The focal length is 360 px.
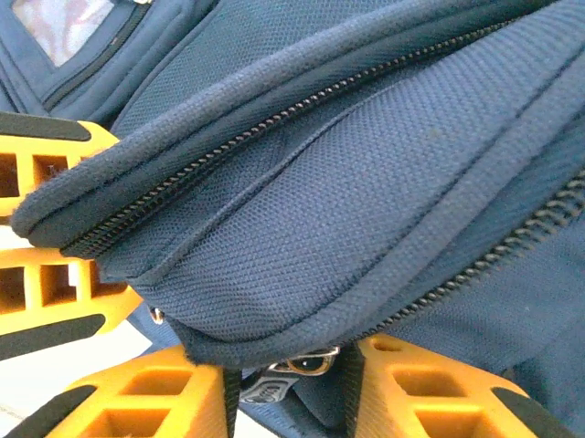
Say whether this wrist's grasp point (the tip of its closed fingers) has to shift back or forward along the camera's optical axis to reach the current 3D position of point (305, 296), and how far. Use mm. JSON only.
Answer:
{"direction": "back", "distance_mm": 31}

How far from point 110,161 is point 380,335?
0.071 metres

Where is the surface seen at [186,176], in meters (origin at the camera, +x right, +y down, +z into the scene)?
(-0.021, -0.008, 0.073)

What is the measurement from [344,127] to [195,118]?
0.093 feet

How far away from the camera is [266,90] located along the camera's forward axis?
0.222 ft

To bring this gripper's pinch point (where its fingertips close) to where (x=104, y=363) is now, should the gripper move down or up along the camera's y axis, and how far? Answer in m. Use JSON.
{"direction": "down", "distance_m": 0.066}

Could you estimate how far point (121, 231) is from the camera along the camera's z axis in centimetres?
8.2

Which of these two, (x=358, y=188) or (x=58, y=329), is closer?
(x=358, y=188)

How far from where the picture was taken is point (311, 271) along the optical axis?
0.063m

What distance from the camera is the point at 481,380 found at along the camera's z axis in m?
0.065

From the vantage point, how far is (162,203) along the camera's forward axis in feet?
0.254

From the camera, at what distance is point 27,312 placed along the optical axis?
0.085m

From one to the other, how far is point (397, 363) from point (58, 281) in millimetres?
86

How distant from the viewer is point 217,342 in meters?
0.070

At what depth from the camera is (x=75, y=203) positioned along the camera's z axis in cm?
7.5

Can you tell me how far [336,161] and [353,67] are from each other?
1.9cm

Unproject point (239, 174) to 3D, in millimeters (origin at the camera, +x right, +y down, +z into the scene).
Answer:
(-10, -9, 75)

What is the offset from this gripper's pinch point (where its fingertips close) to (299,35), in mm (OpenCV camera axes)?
(3, -103, 42)

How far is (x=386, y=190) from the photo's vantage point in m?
0.061

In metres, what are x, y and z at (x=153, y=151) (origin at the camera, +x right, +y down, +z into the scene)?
(-0.026, -0.012, 0.068)

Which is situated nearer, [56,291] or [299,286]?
[299,286]

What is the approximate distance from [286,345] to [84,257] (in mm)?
56

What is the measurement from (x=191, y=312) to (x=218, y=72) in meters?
0.114

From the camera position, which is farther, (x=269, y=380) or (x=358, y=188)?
(x=269, y=380)

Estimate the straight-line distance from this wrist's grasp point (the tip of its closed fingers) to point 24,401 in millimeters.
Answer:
268
